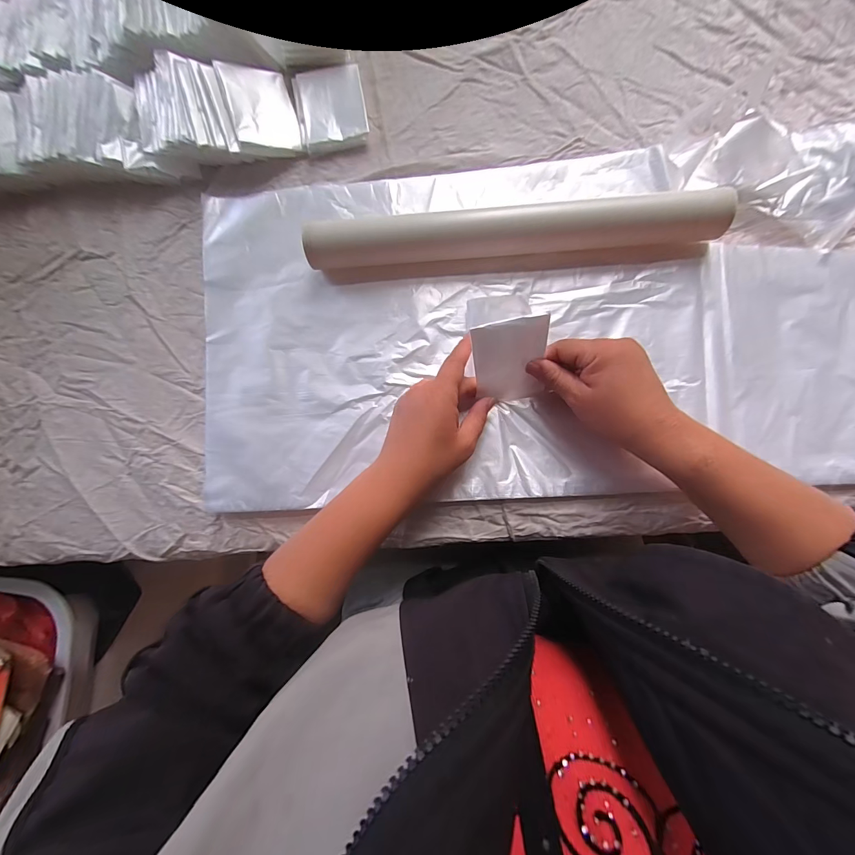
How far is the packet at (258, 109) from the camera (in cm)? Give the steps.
Edges: (215, 61), (302, 152)
Actual size ≈ 12.6 cm
Apparent size = sqrt((302 - 215)^2 + (152 - 61)^2) = 126 px
Focal length ≈ 360 px
Distance = focal length * actual size / apparent size = 360 * 12.6 / 126 = 36.0 cm
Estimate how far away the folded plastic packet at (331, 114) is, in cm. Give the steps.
Edges: (323, 68), (339, 151)
Actual size ≈ 8.6 cm
Apparent size = sqrt((339 - 323)^2 + (151 - 68)^2) = 85 px
Distance = focal length * actual size / apparent size = 360 * 8.6 / 85 = 36.4 cm
